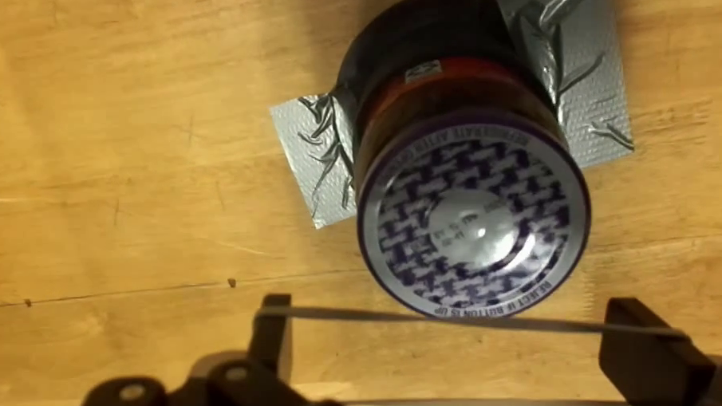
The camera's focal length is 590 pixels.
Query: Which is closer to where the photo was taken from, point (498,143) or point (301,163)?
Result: Point (498,143) is the nearer one.
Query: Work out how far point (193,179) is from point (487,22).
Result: About 6.7 inches apart.
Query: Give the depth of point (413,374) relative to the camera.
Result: Its depth is about 14.4 inches.
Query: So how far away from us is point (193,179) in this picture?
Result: 12.6 inches, roughly.
